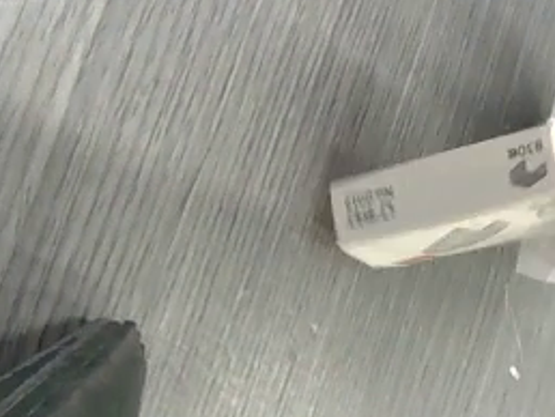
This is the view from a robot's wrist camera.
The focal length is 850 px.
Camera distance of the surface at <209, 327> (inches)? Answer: ~6.8in
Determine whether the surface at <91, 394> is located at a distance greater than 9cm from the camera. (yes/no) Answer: yes
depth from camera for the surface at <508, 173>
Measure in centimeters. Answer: ~16.2cm
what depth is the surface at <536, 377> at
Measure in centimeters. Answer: ~28.8cm
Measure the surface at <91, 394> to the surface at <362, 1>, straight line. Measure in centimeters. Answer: ~10.9cm
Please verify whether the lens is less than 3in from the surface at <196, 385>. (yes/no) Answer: no
